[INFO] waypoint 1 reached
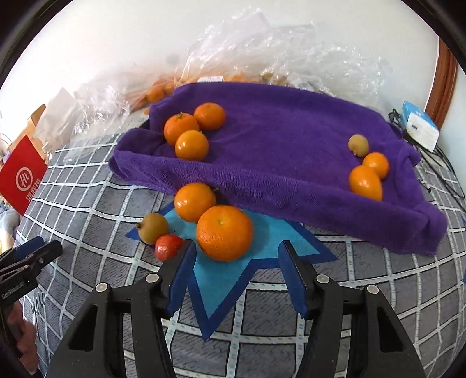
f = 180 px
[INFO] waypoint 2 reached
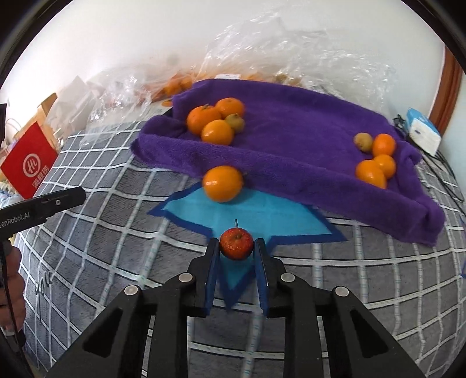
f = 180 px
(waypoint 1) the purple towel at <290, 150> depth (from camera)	18.5 cm
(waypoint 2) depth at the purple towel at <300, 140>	20.4 cm
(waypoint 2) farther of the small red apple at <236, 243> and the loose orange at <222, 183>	the loose orange
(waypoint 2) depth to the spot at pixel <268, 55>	28.7 cm
